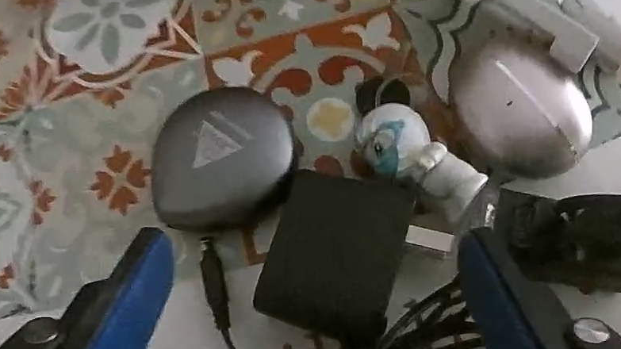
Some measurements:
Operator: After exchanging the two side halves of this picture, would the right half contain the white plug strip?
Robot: no
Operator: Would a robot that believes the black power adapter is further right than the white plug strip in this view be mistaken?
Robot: yes
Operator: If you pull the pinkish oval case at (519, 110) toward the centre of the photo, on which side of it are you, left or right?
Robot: left
